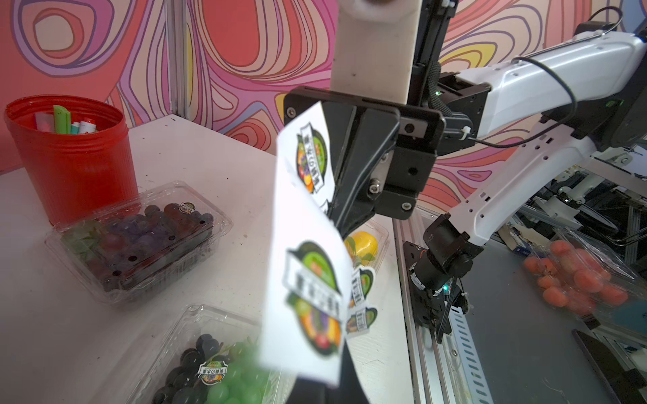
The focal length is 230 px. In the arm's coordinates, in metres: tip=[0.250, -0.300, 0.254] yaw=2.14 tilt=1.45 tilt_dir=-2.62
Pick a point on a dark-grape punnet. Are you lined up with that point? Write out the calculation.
Dark-grape punnet: pixel (140, 238)
Going straight down, the gripper lands: below the image
Gap right in the image ≈ -0.188 m
Gap up in the image ≈ 0.161 m
Image right, in the arm's axes = (cos(yaw), sin(yaw)) = (cos(2.14), sin(2.14)) = (-0.539, 0.842)
Image up, in the arm's axes = (-sin(yaw), cos(yaw)) = (-0.842, -0.539)
Move = gap right * image right + gap up * image up = -0.188 * (-0.539, 0.842) + 0.161 * (-0.842, -0.539) = (-0.034, -0.245) m
Goal = tip + move = (0.250, -0.300) + (-0.034, -0.245) = (0.216, -0.545) m
Distance to move = sqrt((-0.034)^2 + (-0.245)^2) = 0.247 m
Lined up (within 0.02 m)? 0.247 >= 0.02, so no
